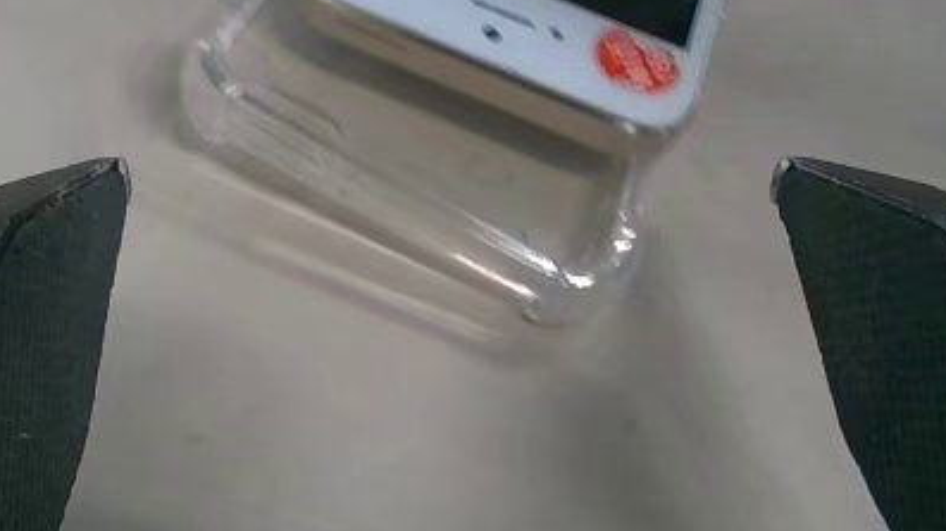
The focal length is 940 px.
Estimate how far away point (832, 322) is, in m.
0.090
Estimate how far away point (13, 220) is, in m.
0.074
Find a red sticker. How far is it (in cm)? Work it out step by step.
Position in the image: (642, 67)
Edge pixels: (596, 46), (677, 82)
Size in pixels = sqrt((677 - 596)^2 + (82 - 46)^2) = 89 px
True size ≈ 1.2 cm
Depth = focal length * true size / size in pixels = 940 * 1.2 / 89 = 12.7 cm
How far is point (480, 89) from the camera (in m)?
0.126
